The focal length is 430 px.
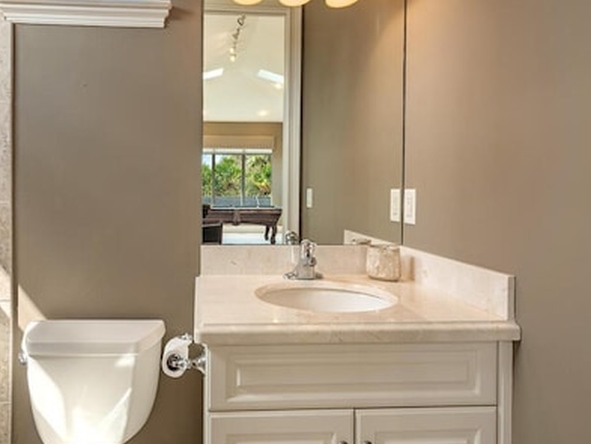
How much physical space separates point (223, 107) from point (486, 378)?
113 cm

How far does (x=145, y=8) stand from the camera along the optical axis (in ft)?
4.56

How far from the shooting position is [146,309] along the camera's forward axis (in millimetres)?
1509

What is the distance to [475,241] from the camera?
1.23 m

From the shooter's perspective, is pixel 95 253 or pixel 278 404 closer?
pixel 278 404

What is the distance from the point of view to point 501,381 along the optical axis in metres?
1.14

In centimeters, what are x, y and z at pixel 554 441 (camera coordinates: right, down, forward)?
(52, 45, 103)

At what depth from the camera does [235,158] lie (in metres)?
1.57

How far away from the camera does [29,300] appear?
1414mm

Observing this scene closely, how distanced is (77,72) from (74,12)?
0.21m

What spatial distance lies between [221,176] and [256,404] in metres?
0.81

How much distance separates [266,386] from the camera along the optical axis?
3.40ft

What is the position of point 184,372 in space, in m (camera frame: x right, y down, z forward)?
(-0.38, 0.50, 1.44)

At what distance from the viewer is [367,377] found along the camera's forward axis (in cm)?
109

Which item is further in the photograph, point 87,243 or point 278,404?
point 87,243

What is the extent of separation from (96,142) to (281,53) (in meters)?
0.77

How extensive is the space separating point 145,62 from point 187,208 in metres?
0.55

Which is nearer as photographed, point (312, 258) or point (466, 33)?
point (466, 33)

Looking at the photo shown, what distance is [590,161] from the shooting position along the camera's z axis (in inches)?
35.4

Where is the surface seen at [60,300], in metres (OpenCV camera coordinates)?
(-0.84, 0.28, 1.43)

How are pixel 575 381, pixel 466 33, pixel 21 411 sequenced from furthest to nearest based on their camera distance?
pixel 21 411, pixel 466 33, pixel 575 381

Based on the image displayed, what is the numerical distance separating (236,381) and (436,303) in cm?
59

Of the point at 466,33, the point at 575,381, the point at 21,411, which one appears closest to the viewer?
the point at 575,381
